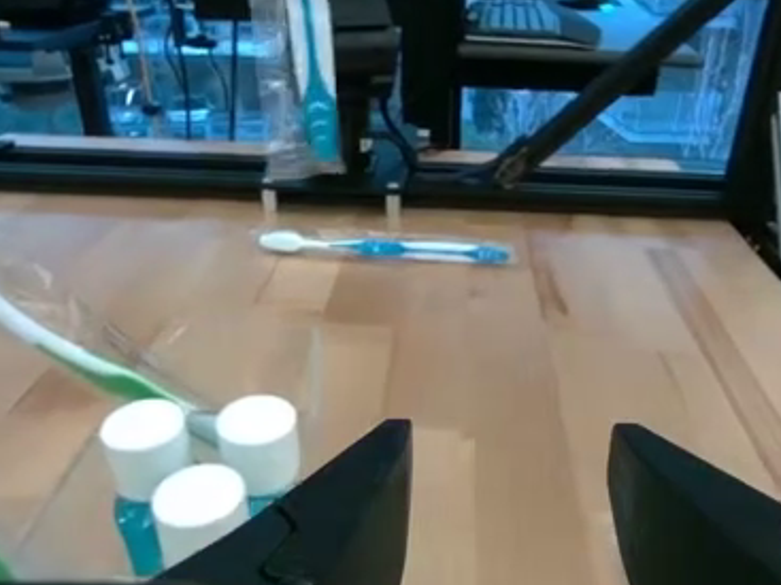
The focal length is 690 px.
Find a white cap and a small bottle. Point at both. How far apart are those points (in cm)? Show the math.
White cap: pixel (198, 507), depth ≈ 16.8 cm
Small bottle: pixel (256, 422), depth ≈ 19.5 cm
Difference across the image ≈ 1.9 cm
Depth difference = 19.5 − 16.8 = 2.7 cm
Distance = √(difference across the image² + depth difference²) = √(1.9² + 2.7²) = 3.3 cm
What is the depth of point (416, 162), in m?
0.628
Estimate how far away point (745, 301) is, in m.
0.482
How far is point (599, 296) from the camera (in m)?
0.478
